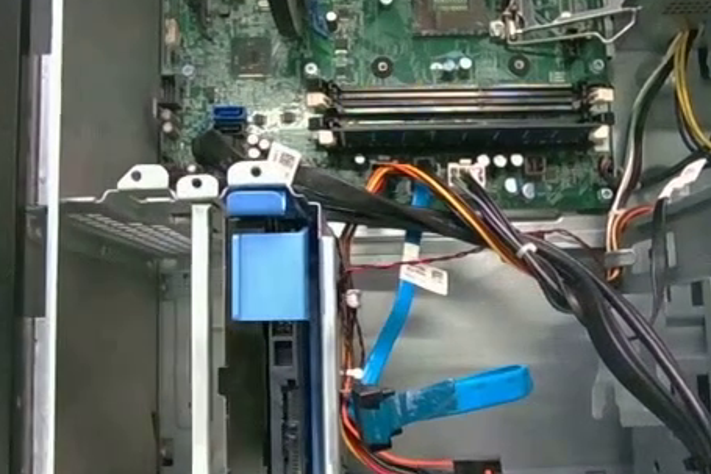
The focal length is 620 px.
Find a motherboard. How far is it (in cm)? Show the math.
Position in the image: (358, 28)
Edge pixels: (163, 34), (608, 53)
Apparent span = √((608 - 163)² + (53 - 34)²) = 445 px
True span ≈ 24.3 cm
Distance from the camera = focal length · true span / apparent span = 620 · 24.3 / 445 = 33.9 cm
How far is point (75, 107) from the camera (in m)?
0.212
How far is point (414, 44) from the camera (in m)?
0.338
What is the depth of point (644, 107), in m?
0.334
